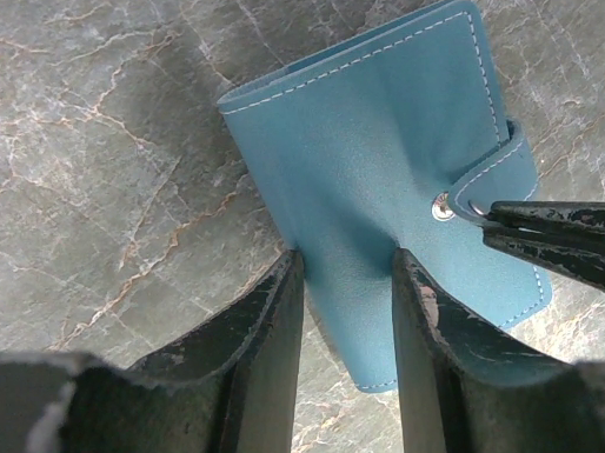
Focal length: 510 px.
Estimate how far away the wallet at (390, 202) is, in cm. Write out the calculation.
True size ≈ 7.4 cm
Edge pixels: (294, 248), (525, 140)
Size in pixels = √((525 - 294)² + (248 - 140)²) = 255 px
Distance = focal length × true size / size in pixels = 510 × 7.4 / 255 = 14.8 cm
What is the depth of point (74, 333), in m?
0.144
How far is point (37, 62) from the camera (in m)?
0.123
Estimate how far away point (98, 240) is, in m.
0.139
